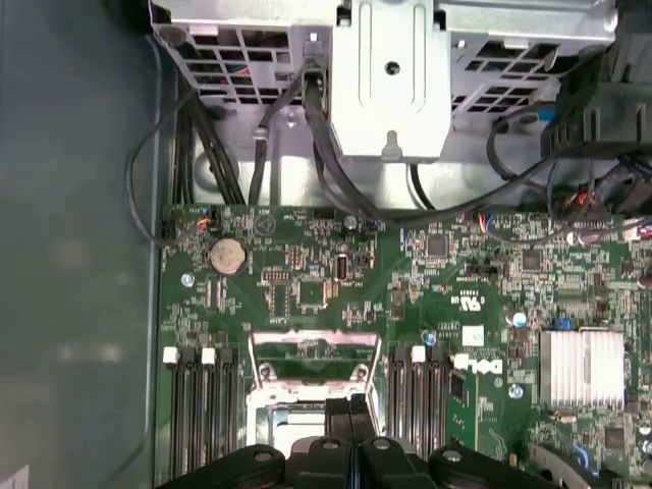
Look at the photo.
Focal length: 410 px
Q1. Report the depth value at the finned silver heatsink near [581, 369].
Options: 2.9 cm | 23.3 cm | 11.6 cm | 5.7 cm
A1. 23.3 cm

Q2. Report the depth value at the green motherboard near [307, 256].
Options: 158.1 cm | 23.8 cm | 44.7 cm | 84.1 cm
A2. 23.8 cm

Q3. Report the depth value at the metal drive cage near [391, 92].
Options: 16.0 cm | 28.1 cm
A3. 16.0 cm

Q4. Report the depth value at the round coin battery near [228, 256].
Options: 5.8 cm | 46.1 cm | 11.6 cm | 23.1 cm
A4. 23.1 cm

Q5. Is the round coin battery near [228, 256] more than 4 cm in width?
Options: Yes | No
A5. No

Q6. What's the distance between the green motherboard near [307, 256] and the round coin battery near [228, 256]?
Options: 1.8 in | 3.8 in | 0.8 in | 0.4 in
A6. 1.8 in

